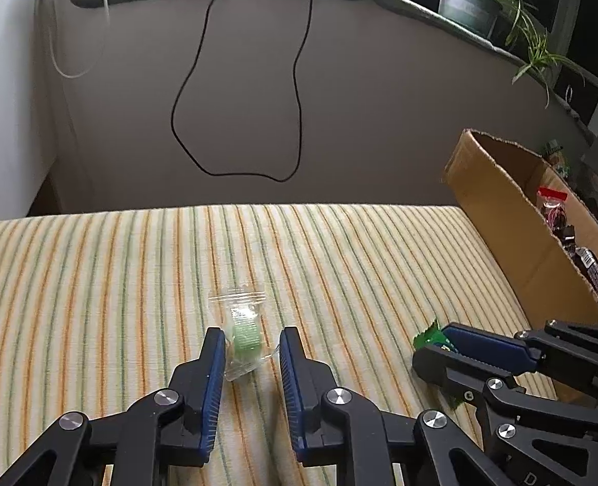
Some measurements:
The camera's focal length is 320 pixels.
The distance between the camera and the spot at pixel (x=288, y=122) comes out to 492mm.
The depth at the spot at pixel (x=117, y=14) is 286mm.
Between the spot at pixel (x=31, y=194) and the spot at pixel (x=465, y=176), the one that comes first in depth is the spot at pixel (x=465, y=176).
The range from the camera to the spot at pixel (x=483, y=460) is 52mm.
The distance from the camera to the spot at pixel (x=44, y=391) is 88mm.
